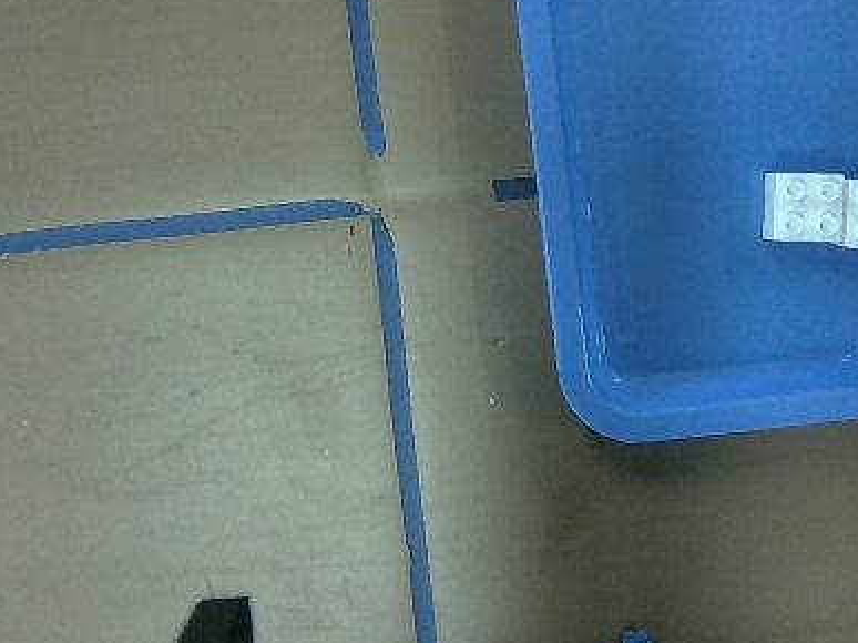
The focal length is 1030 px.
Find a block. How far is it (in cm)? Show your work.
Location: (810, 209)
Edge pixels: (836, 247), (842, 176)
Size in the image = √((842 - 836)² + (247 - 176)²) = 71 px
True size ≈ 3.3 cm
Depth = focal length × true size / size in the image = 1030 × 3.3 / 71 = 47.9 cm
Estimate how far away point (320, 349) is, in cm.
50.6
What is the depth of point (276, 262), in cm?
50.4
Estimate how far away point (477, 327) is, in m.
0.505
